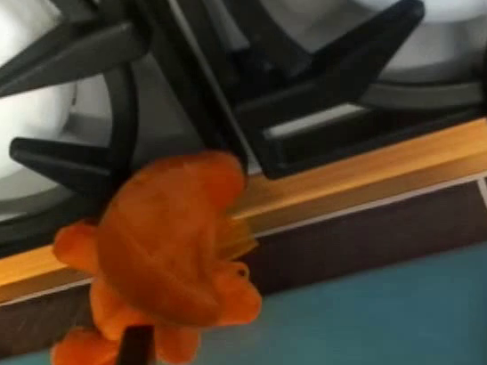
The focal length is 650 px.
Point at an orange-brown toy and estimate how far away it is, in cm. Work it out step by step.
Position in the image: (165, 243)
Endpoints: (132, 177), (163, 361)
Span in the image = √((163 - 132)² + (361 - 177)²) = 187 px
True span ≈ 5.0 cm
Distance = focal length × true span / span in the image = 650 × 5.0 / 187 = 17.4 cm
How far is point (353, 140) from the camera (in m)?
0.18
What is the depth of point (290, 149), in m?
0.19
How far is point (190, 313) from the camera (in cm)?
16.8
